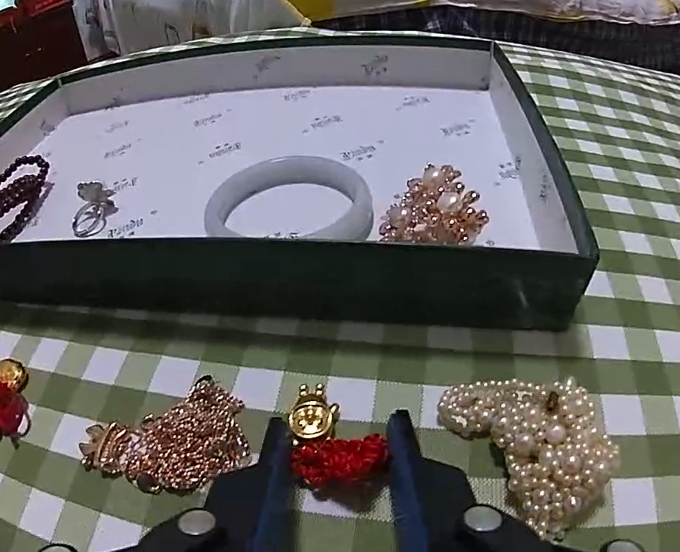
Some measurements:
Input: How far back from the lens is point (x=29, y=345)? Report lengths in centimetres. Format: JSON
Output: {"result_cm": 15.8}
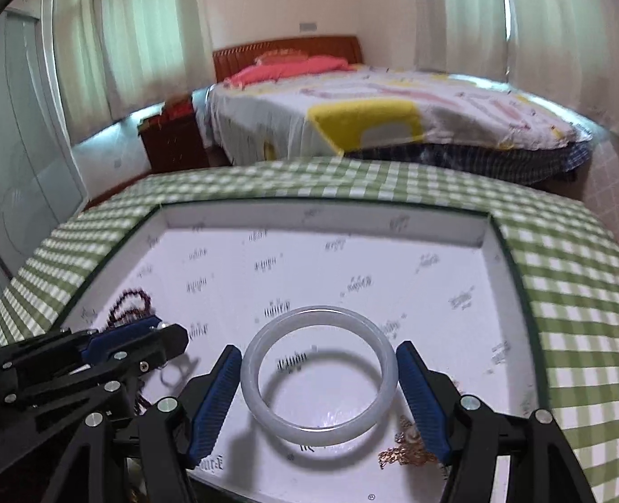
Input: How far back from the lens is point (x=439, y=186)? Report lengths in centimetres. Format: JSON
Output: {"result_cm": 33.2}
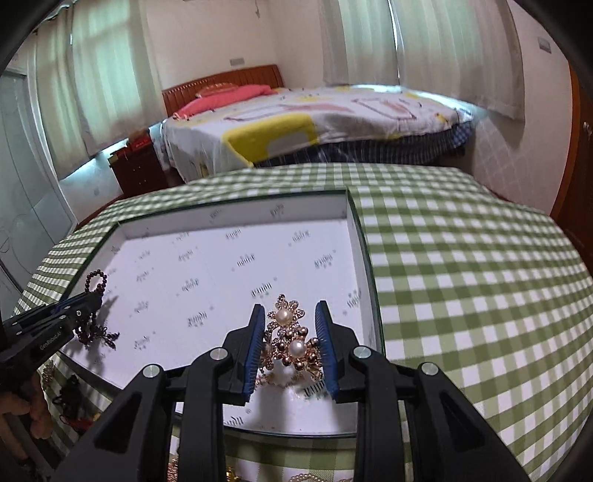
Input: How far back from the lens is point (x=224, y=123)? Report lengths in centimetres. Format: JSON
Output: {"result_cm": 52.1}
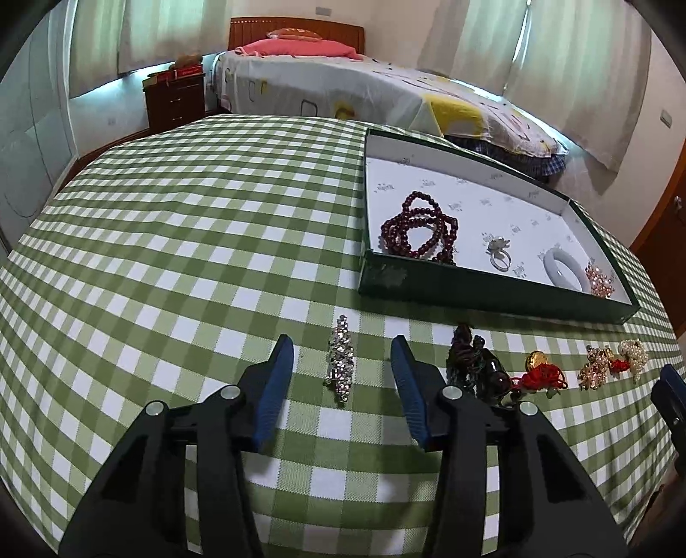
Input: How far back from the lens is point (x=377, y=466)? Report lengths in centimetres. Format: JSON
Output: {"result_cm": 9.4}
